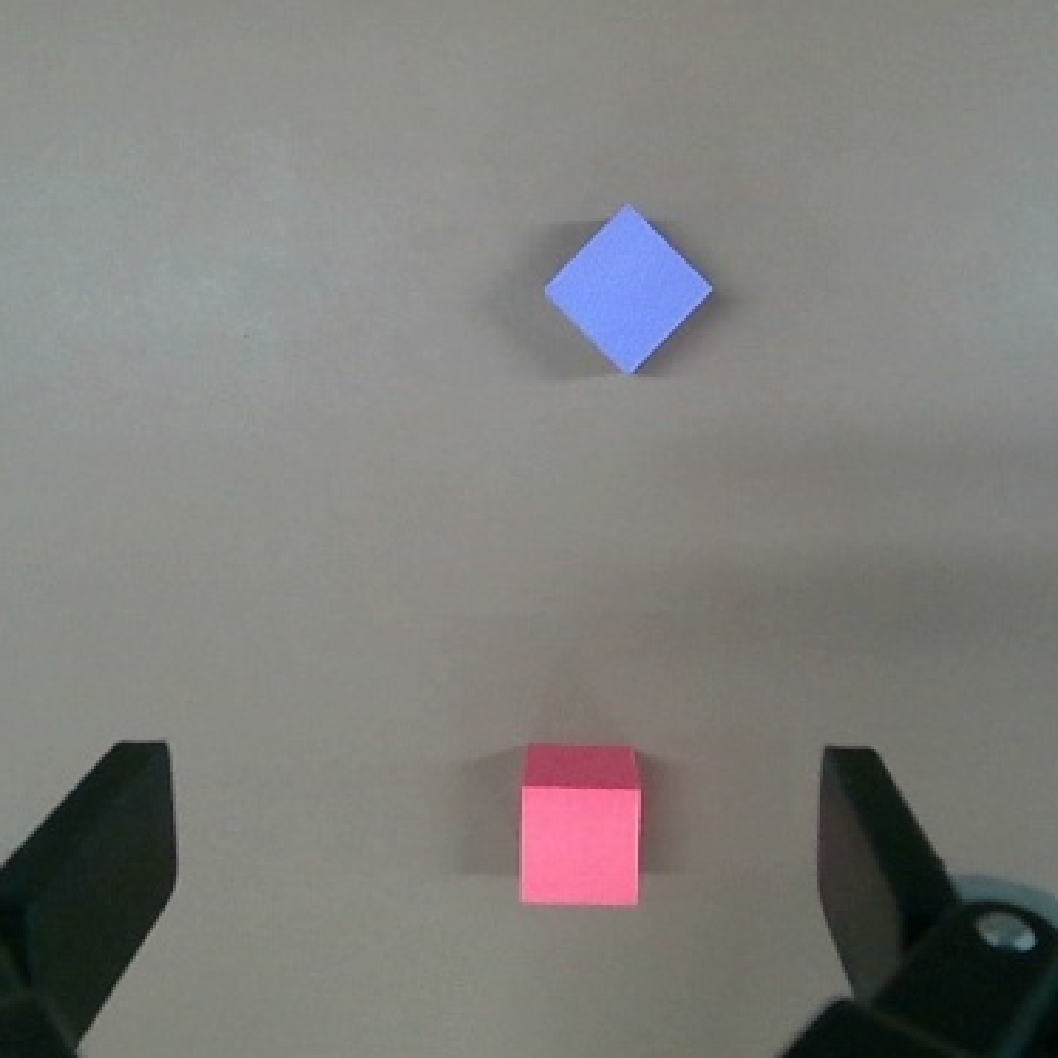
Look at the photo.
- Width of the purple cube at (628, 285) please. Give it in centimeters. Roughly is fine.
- About 6 centimeters across.
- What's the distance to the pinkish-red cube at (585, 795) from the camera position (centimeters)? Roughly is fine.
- Depth: 55 centimeters.
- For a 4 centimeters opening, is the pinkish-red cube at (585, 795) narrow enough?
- no
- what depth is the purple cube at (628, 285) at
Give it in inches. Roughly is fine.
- It's 21 inches away.
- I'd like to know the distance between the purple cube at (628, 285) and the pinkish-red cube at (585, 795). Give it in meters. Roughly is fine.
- Approximately 0.26 meters.
